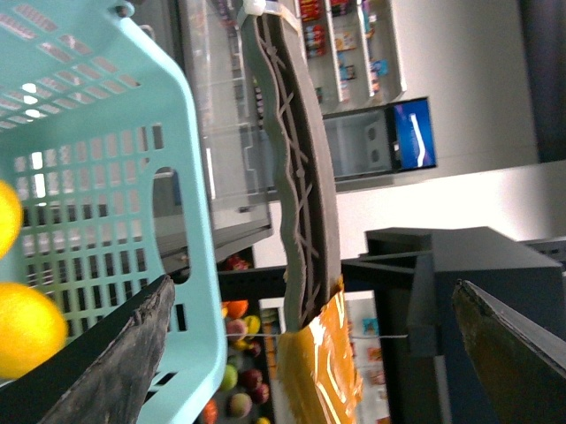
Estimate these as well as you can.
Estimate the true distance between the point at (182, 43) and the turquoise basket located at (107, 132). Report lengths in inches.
approx 25.6 inches
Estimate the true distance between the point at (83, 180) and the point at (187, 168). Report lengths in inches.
approx 4.0 inches
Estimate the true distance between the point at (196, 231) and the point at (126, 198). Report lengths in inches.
approx 2.9 inches
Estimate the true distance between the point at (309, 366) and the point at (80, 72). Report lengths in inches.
approx 10.8 inches
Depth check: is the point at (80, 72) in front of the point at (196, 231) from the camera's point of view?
yep
